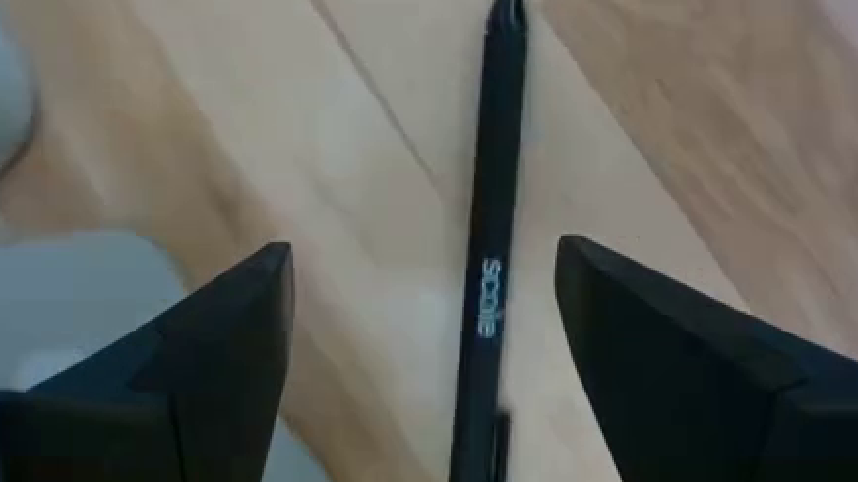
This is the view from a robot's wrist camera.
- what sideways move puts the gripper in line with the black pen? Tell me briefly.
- Something like 18 mm right.
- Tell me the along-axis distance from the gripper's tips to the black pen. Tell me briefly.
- Looks like 26 mm.
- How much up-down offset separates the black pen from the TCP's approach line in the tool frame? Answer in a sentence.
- Jog 58 mm down.
